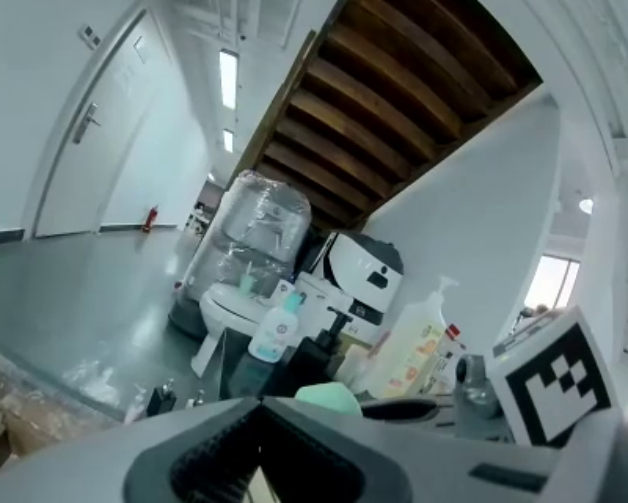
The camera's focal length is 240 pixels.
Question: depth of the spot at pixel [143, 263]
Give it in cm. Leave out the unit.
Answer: 191

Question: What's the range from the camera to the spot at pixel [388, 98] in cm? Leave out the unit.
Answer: 164

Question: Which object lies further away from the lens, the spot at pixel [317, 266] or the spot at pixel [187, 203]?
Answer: spot at pixel [187, 203]

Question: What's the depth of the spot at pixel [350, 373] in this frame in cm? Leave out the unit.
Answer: 40

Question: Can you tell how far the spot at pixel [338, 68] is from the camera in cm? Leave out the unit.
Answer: 152

